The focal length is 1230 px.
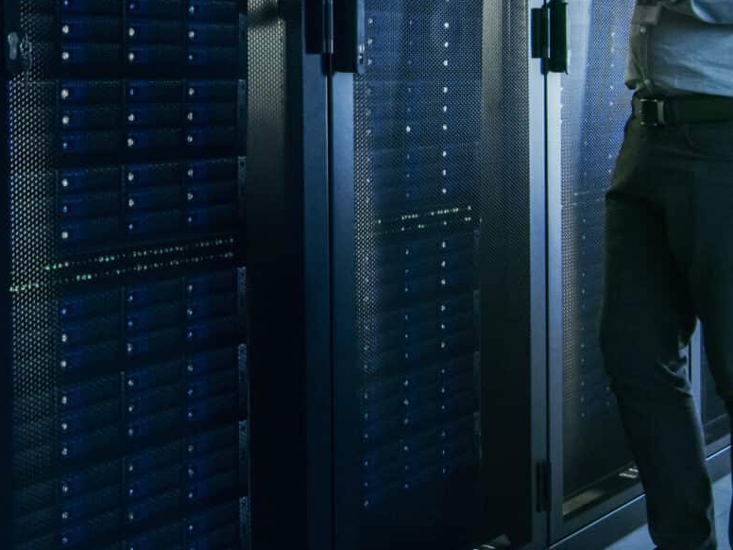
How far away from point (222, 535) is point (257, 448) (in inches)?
5.2

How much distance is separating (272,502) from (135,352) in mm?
347

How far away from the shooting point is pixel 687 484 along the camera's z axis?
7.18 feet

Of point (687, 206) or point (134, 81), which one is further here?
point (687, 206)

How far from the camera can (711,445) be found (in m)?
3.17

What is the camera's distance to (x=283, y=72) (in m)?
1.79

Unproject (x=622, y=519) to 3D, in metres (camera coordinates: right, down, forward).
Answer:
(0.52, 0.50, 2.74)

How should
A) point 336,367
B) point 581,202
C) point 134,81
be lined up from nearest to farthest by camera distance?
point 134,81
point 336,367
point 581,202

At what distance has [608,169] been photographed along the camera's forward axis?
270 centimetres

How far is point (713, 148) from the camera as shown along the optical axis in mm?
1948

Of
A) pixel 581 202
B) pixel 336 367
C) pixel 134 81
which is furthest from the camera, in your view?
pixel 581 202

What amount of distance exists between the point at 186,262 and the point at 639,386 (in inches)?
32.9

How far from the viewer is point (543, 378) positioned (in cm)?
242

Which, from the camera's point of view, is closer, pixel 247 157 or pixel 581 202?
pixel 247 157

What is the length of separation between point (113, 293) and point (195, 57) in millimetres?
347

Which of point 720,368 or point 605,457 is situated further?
point 605,457

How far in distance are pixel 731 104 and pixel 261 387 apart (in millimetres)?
839

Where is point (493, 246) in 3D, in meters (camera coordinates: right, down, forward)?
(0.23, -0.06, 2.33)

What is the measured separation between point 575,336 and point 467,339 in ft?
1.37

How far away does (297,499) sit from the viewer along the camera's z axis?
184 centimetres

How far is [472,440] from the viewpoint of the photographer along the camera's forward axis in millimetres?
2340

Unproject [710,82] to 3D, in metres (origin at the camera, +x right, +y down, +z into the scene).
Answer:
(0.52, -0.30, 1.94)

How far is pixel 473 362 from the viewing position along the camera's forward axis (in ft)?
7.63
